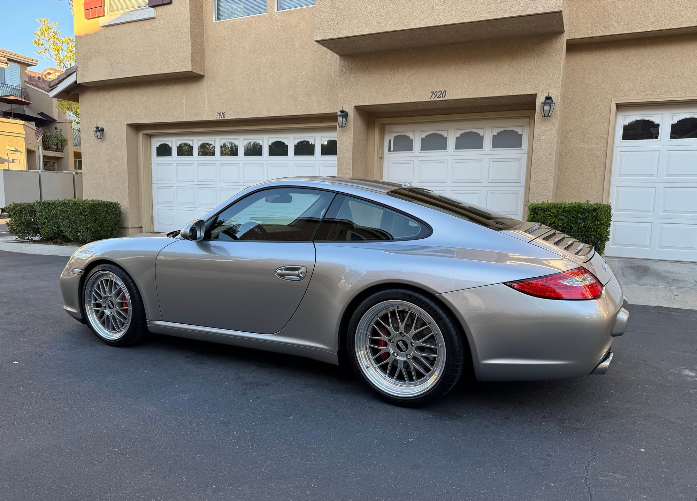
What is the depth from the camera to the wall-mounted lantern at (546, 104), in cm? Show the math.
Opposite edges: (548, 91), (548, 117)
True span across the view: about 41.1 cm
Apparent span = 117 - 91 = 26 px
Focal length: about 490 px
Distance from the camera = focal length * true span / apparent span = 490 * 41.1 / 26 = 774.6 cm
